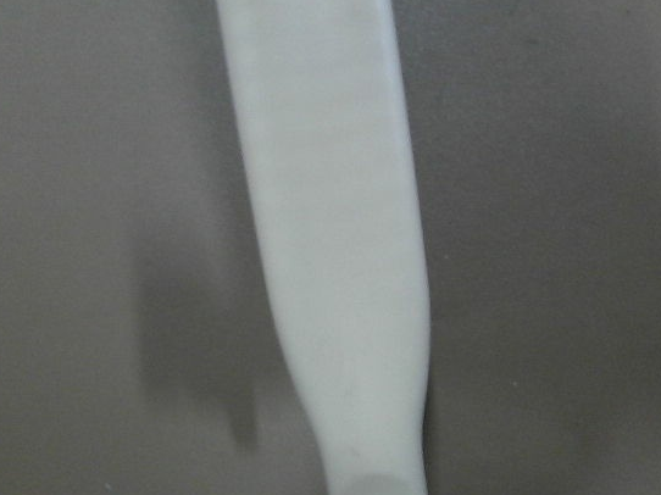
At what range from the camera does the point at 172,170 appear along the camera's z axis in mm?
194

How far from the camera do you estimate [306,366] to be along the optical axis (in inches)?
6.73

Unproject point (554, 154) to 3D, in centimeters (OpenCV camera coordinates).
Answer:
(7.3, -3.0, 18.1)

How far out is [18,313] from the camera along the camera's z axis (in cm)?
20.3

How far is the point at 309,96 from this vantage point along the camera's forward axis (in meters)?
0.160

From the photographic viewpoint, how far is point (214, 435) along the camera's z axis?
0.200 meters

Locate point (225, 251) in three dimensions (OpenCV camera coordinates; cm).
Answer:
(-3.6, 0.1, 19.4)

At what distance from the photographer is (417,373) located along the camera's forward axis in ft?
0.564

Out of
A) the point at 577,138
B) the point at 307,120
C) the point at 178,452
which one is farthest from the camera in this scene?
the point at 178,452

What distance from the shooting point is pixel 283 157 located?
0.533 ft

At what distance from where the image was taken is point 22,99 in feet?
0.647

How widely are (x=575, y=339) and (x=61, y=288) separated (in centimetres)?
17.7

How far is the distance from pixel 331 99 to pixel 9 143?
0.385 feet

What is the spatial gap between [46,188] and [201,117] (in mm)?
60

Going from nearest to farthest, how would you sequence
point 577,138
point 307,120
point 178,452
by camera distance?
point 307,120 < point 577,138 < point 178,452

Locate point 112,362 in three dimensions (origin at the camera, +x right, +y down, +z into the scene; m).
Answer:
(-0.076, 0.041, 0.201)

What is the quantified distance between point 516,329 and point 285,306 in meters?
0.078

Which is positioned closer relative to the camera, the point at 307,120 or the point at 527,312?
the point at 307,120

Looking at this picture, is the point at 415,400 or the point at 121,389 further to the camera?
the point at 121,389

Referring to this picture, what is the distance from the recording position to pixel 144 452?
203 millimetres

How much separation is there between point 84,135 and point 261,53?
0.075m

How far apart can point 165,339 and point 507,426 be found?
0.122 meters

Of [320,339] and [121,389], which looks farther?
[121,389]
